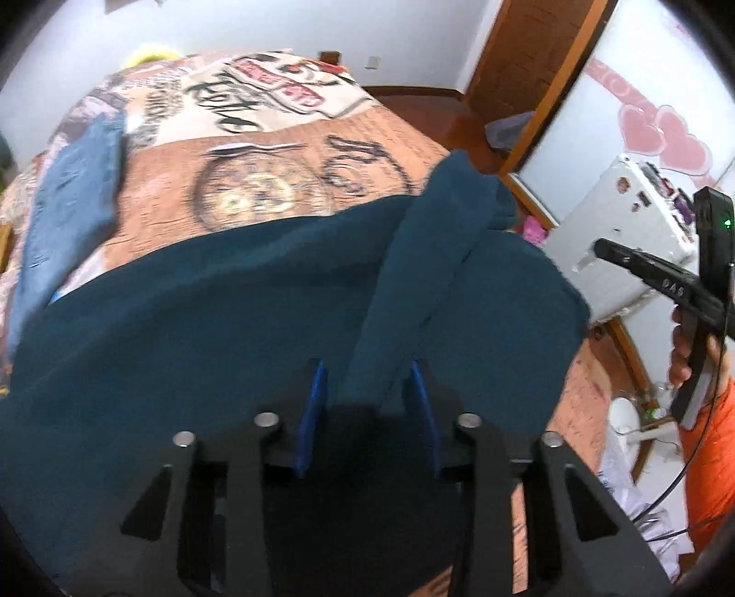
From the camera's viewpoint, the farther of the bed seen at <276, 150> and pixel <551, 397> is the bed seen at <276, 150>.
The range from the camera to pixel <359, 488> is 107 mm.
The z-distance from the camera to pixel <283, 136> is 297 mm.
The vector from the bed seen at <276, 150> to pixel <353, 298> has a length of 216 mm.
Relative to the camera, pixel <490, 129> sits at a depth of 1425 mm.
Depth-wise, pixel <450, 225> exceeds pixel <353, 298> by 46 mm.
